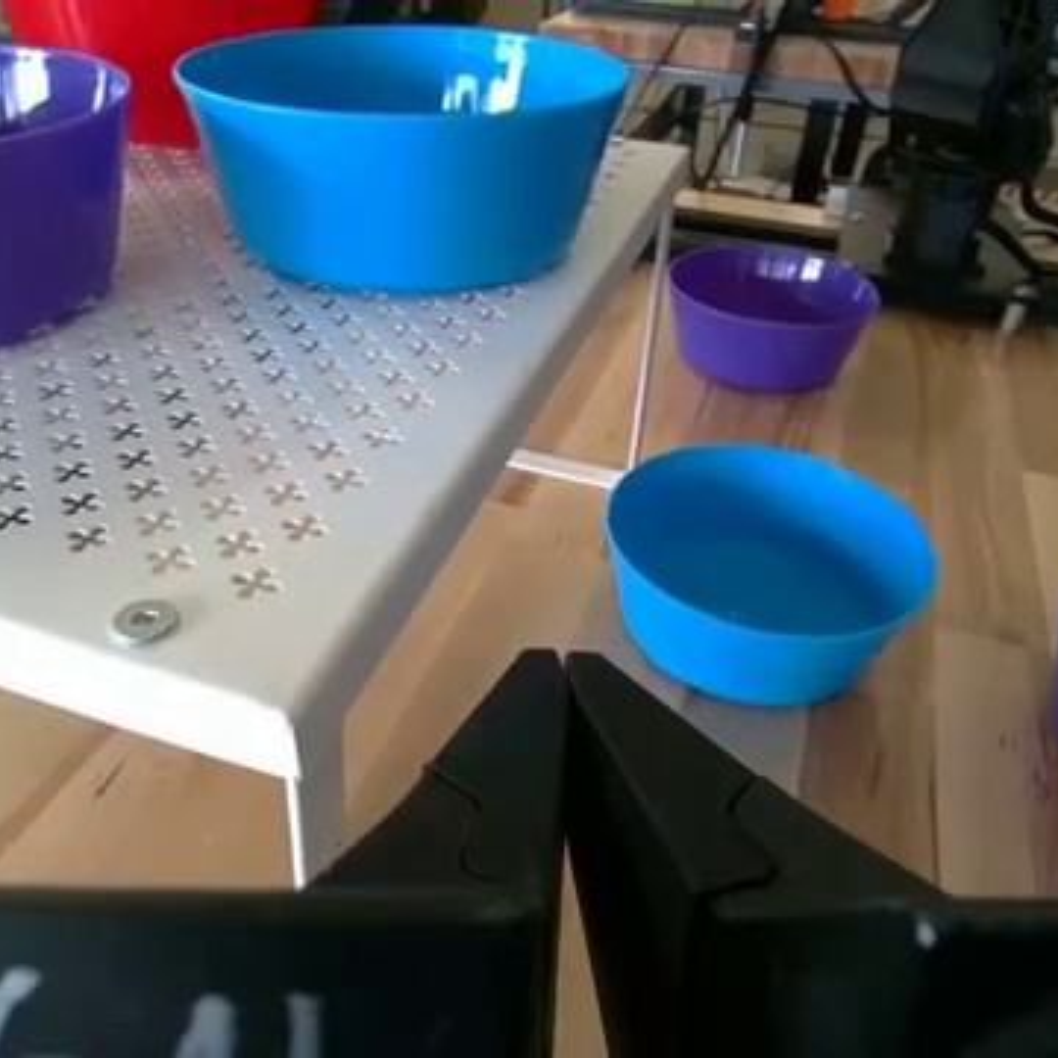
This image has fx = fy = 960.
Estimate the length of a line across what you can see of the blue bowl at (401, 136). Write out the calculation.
Physical size ≈ 9.8 cm
Edges: (210, 160), (598, 160)
Apparent size = 598 - 210 = 388 px
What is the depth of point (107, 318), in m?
0.241
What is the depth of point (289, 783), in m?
0.145
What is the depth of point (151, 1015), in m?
0.035
